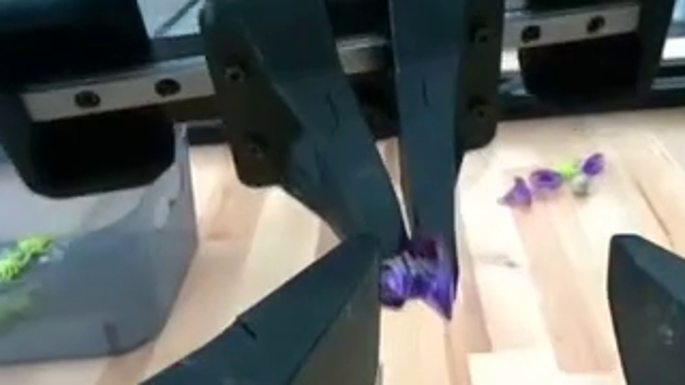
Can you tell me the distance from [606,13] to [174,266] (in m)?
0.310

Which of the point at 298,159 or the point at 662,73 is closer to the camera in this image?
the point at 298,159

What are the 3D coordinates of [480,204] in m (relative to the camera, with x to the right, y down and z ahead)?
(0.097, 0.008, 0.478)

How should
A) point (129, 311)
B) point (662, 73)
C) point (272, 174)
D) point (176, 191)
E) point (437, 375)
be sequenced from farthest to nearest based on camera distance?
point (662, 73) → point (176, 191) → point (129, 311) → point (437, 375) → point (272, 174)

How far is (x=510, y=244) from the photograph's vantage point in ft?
1.422

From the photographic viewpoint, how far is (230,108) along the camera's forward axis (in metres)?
0.175

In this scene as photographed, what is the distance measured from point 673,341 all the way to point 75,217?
497mm

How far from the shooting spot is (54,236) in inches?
19.80

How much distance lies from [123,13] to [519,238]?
319 millimetres

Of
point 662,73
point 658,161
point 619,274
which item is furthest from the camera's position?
point 662,73

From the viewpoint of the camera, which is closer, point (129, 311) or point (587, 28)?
point (587, 28)

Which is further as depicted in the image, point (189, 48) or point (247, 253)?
point (247, 253)

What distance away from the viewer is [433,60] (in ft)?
0.529

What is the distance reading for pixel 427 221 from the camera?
0.137m

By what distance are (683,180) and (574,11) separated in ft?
1.096

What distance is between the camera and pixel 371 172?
0.477ft

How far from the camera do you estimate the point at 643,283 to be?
0.087 metres

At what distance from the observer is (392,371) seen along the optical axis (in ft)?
1.164

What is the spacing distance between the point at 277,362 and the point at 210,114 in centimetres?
13.5

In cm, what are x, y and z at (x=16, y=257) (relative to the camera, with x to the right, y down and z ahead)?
(-20.7, 4.1, 48.0)

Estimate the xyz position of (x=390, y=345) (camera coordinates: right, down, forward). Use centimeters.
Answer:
(2.6, 8.0, 37.0)

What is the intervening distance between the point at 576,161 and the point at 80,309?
0.346m

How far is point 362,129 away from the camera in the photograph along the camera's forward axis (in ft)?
0.499
